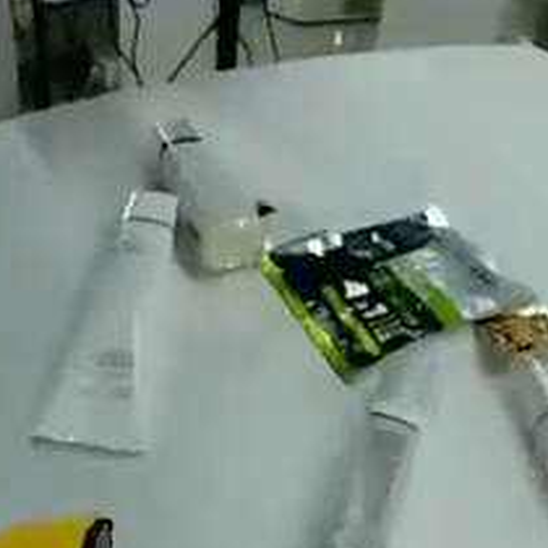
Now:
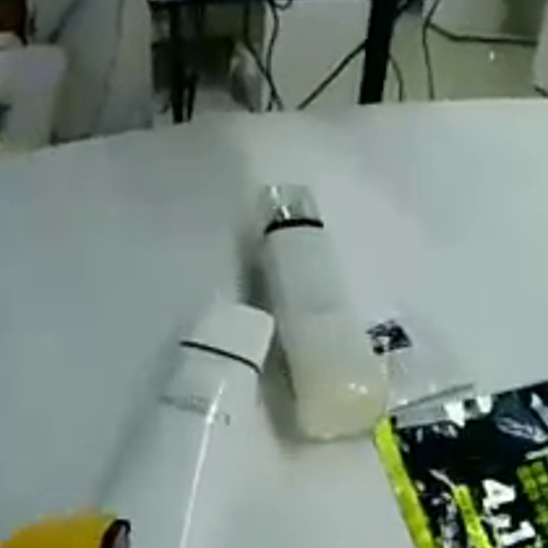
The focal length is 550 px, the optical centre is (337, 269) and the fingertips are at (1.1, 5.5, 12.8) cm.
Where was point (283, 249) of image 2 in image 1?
[178, 154]
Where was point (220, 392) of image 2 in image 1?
[149, 243]
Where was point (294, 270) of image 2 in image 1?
[189, 167]
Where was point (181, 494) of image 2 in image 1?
[132, 303]
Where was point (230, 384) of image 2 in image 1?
[155, 238]
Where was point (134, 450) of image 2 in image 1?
[97, 278]
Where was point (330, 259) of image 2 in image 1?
[212, 159]
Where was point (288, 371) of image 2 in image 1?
[193, 230]
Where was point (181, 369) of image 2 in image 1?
[119, 231]
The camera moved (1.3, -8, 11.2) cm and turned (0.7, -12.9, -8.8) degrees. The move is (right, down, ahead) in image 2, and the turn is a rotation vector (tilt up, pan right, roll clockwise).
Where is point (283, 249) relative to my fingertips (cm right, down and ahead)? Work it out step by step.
Match in image 1: (178, 154)
Lens distortion: too large to triangulate
Estimated depth ~ 30.0 cm
Right of the camera = (x - centre x) * depth / focal length = (283 - 337) * 30.0 / 550 = -2.9 cm
Down from the camera = (y - centre y) * depth / focal length = (249 - 269) * 30.0 / 550 = -1.1 cm
From the fingertips = (right, down, depth) - fingertips = (-2.9, -1.1, 30.0) - (1.1, 5.5, 12.8) = (-4.0, -6.6, 17.2) cm
If I closed now, would that point be between the fingertips? no
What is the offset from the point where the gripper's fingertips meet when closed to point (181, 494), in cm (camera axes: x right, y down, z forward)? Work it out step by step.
Match in image 1: (132, 303)
Lens distortion: too large to triangulate
Estimated depth ~ 19.8 cm
Right of the camera ~ -6.2 cm
Down from the camera ~ 8.9 cm
From the fingertips = (right, down, depth) - fingertips = (-6.2, 8.9, 19.8) - (1.1, 5.5, 12.8) = (-7.3, 3.4, 7.0) cm
If I closed now, would that point be between the fingertips? no
